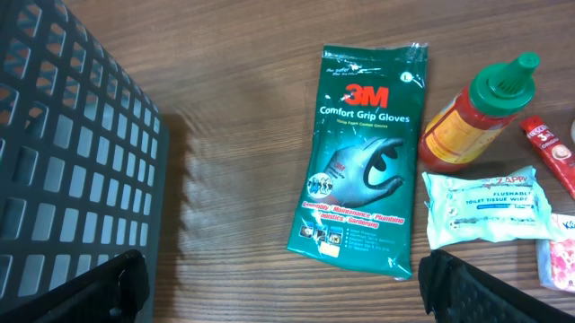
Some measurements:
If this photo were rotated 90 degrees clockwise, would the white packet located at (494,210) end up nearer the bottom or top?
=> Bottom
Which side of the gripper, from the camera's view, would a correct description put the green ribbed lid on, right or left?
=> Right
